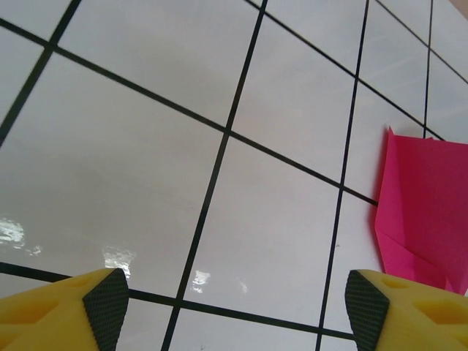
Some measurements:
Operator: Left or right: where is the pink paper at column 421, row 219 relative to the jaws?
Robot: The answer is right.
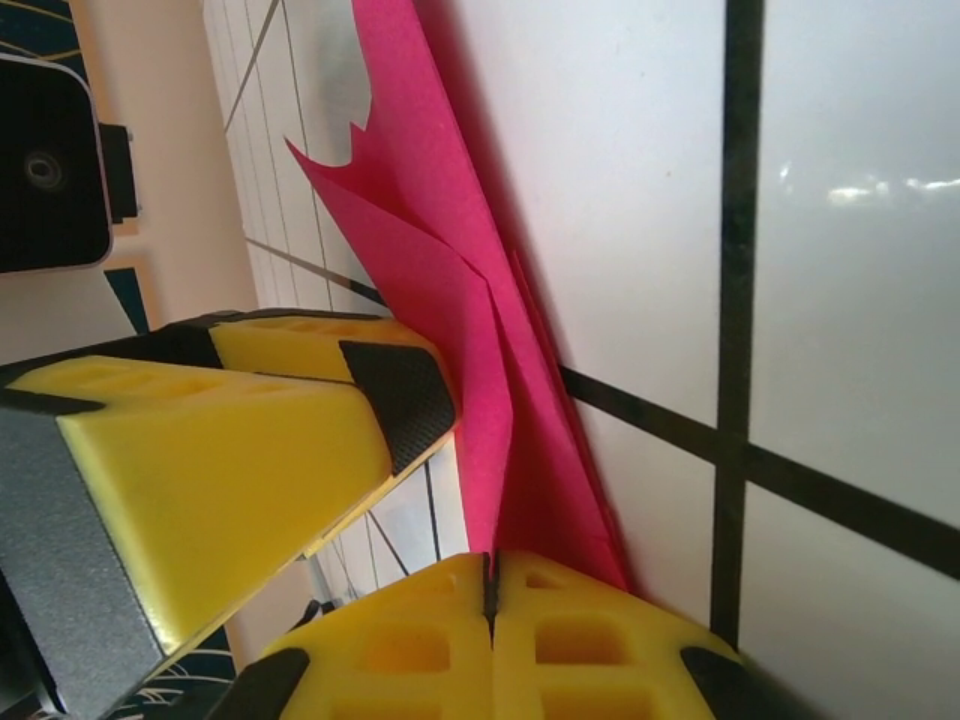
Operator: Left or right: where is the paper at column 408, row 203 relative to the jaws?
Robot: The answer is left.
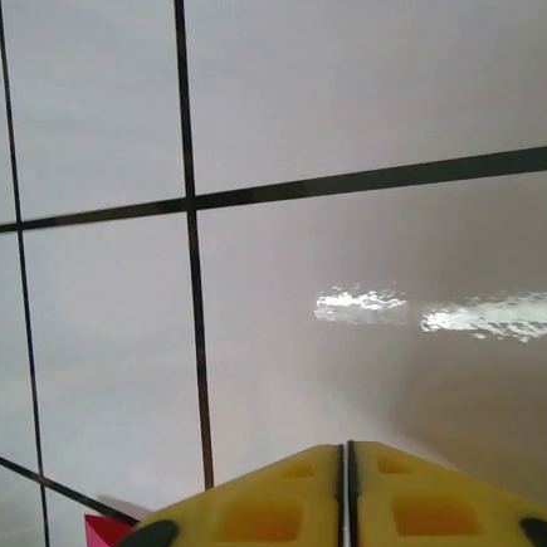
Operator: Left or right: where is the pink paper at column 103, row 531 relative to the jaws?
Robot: The answer is left.
